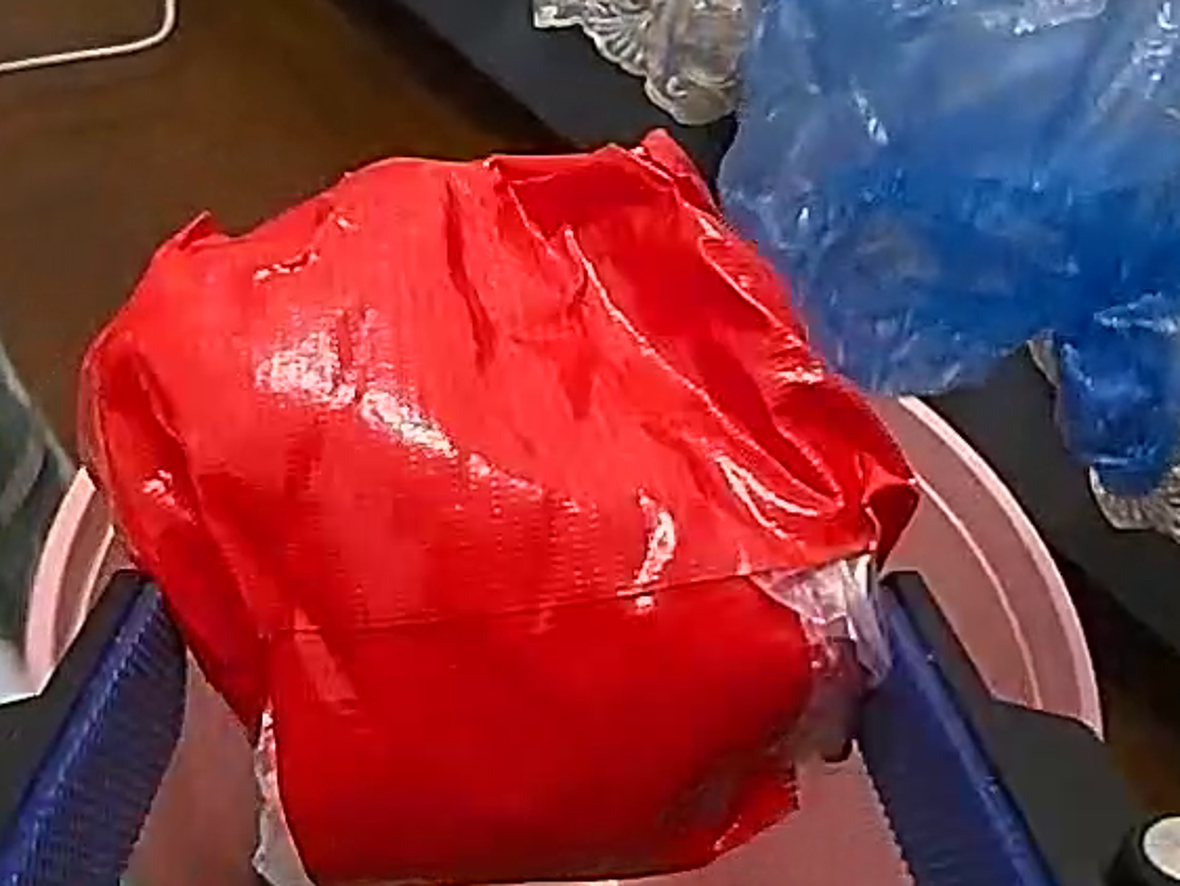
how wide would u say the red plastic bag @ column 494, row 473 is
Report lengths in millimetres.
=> 60 millimeters.
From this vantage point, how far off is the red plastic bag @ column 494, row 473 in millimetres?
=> 103 millimeters.
